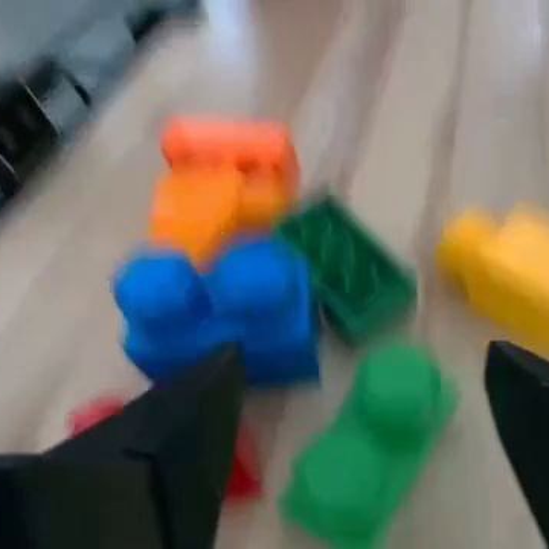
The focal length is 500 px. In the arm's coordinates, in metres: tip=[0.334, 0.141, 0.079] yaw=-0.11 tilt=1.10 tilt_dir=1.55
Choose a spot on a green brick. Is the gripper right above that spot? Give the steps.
Green brick: pixel (357, 467)
Where the gripper would land: (384, 442)
Offset right in the picture ≈ -0.008 m
Offset up in the picture ≈ -0.007 m
Picture right, in the arm's axes = (cos(yaw), sin(yaw)) = (cos(-0.11), sin(-0.11)) = (0.994, -0.110)
Picture up, in the arm's axes = (-sin(yaw), cos(yaw)) = (0.110, 0.994)
Move = offset right × picture right + offset up × picture up = -0.008 × (0.994, -0.110) + (-0.007) × (0.110, 0.994) = (-0.009, -0.006) m
Goal = tip + move = (0.334, 0.141) + (-0.009, -0.006) = (0.325, 0.135) m
Distance to move = √((-0.009)² + (-0.006)²) = 0.011 m
Lined up (within 0.02 m)? 0.011 < 0.02, so yes
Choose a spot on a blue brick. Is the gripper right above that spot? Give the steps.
Blue brick: pixel (191, 311)
Where the gripper would land: (384, 442)
Offset right in the picture ≈ -0.055 m
Offset up in the picture ≈ 0.034 m
Picture right, in the arm's axes = (cos(yaw), sin(yaw)) = (cos(-0.11), sin(-0.11)) = (0.994, -0.110)
Picture up, in the arm's axes = (-sin(yaw), cos(yaw)) = (0.110, 0.994)
Move = offset right × picture right + offset up × picture up = -0.055 × (0.994, -0.110) + 0.034 × (0.110, 0.994) = (-0.051, 0.040) m
Goal = tip + move = (0.334, 0.141) + (-0.051, 0.040) = (0.283, 0.181) m
Distance to move = √((-0.051)² + 0.040²) = 0.065 m
Lined up (within 0.02 m)? 0.065 ≥ 0.02, so no
